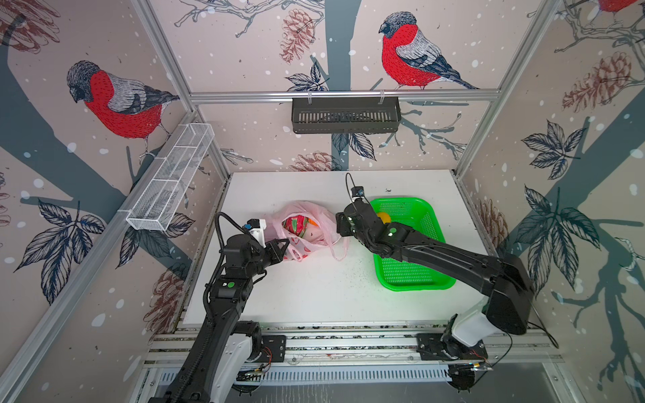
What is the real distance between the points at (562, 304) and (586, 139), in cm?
46.7
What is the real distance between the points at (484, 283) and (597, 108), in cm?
55.7
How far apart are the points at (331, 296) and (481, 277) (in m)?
0.54
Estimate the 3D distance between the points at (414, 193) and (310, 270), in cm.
61.2
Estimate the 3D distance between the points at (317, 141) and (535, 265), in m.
0.96
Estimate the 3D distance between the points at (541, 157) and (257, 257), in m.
0.92
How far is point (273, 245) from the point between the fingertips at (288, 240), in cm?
10.6
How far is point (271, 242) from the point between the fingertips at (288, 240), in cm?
10.9
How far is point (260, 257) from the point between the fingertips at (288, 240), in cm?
13.7
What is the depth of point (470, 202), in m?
1.19
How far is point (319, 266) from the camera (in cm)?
92.4
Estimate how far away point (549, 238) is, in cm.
74.4
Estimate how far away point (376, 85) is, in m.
0.97
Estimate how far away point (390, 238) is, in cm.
56.4
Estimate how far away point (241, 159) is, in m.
1.24
